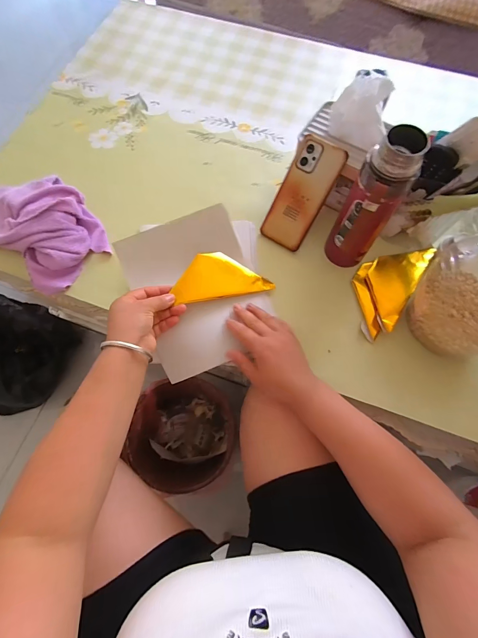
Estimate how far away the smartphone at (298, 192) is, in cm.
50.0
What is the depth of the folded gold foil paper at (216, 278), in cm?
48.6
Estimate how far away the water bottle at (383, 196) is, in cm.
43.2
